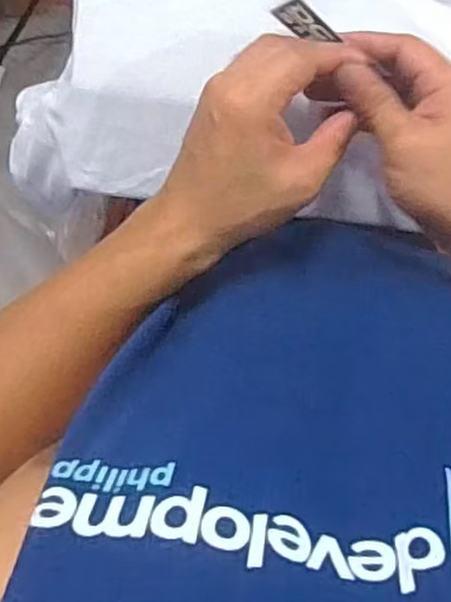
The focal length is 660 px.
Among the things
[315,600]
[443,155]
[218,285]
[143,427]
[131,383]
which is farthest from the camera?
[218,285]

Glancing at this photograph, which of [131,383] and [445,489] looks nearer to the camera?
[445,489]

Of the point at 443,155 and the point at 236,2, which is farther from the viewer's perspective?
the point at 236,2

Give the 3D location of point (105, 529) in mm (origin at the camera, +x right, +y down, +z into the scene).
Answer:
(-34, 65, 224)

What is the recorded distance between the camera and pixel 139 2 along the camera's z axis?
0.414 metres

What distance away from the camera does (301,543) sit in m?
0.223

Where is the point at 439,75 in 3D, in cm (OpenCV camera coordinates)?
(11.8, -12.4, 33.8)

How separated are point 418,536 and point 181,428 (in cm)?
9.0

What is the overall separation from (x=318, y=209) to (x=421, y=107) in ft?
0.452

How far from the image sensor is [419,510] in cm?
23.3

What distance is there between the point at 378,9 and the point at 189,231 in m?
0.209

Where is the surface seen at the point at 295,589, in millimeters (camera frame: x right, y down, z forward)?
(22, 80, 211)

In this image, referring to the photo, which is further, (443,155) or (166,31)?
(166,31)

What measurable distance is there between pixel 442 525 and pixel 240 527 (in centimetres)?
6.5

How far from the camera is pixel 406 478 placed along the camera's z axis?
245 millimetres

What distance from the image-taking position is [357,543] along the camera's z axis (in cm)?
22.9

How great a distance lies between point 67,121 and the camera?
448mm

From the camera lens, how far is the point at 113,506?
23.1cm

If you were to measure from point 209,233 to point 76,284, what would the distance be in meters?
0.075

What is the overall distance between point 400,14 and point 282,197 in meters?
0.178

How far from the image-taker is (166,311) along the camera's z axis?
364 millimetres

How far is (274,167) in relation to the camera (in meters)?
0.341

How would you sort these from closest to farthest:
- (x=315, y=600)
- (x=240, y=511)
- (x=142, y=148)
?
(x=315, y=600) → (x=240, y=511) → (x=142, y=148)
